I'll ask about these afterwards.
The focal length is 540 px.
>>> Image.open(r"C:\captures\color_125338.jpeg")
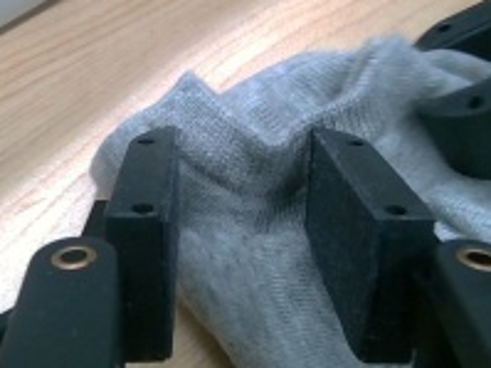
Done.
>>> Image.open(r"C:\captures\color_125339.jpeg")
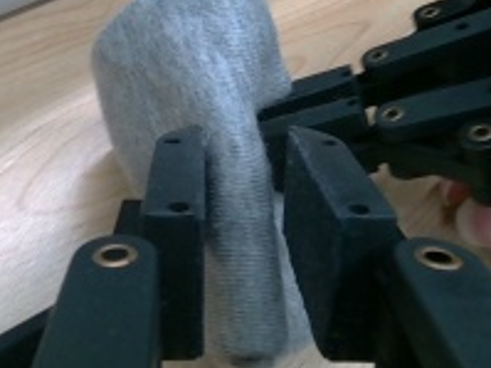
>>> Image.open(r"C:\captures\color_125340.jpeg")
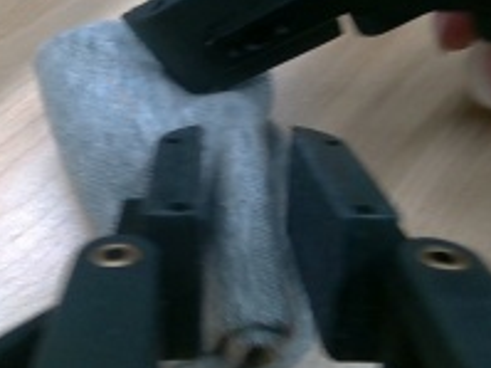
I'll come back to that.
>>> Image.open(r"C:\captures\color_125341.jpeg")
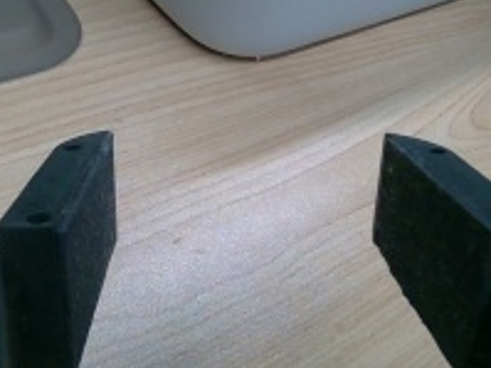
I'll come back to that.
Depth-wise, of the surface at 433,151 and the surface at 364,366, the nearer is the surface at 433,151.
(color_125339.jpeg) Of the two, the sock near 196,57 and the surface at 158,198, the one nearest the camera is the surface at 158,198.
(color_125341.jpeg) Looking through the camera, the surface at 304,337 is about 5.6 inches away.
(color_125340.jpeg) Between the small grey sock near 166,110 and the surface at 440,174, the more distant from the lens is the surface at 440,174.
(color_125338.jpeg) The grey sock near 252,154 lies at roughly 3.9 inches from the camera.
